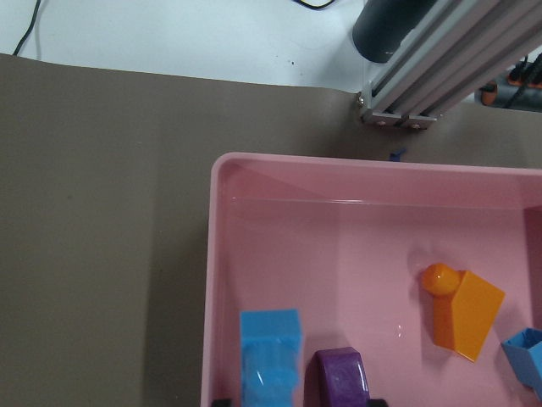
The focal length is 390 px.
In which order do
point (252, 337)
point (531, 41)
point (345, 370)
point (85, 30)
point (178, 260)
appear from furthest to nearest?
point (85, 30) > point (178, 260) > point (345, 370) > point (531, 41) > point (252, 337)

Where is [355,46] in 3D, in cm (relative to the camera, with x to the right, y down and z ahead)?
(10.6, -20.2, 49.9)

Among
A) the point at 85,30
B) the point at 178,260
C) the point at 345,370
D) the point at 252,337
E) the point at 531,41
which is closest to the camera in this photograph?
the point at 252,337

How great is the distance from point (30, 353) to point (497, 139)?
17.76 inches

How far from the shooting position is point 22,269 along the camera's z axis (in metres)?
0.314

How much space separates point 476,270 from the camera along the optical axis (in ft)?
1.173

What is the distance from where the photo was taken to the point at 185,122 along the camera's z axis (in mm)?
348

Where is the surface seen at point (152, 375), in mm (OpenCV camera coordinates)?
(-95, 134, 313)

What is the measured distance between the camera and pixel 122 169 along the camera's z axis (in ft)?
1.100

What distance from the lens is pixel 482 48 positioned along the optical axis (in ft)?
0.792

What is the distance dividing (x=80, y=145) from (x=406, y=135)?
0.292 m

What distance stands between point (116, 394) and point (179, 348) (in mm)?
59

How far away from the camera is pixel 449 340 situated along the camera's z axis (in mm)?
318

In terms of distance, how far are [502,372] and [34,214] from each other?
0.422 m

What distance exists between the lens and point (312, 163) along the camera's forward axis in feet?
0.817

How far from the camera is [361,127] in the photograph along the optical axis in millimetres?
366

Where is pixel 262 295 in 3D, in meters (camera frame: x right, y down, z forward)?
(-0.008, 0.075, 0.331)

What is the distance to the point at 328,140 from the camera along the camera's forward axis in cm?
36.0

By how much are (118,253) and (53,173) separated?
0.087 meters

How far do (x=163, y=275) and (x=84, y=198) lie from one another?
0.092 meters

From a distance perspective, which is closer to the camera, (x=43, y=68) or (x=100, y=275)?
(x=100, y=275)

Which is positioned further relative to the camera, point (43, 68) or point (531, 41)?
point (43, 68)

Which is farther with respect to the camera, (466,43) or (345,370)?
(345,370)
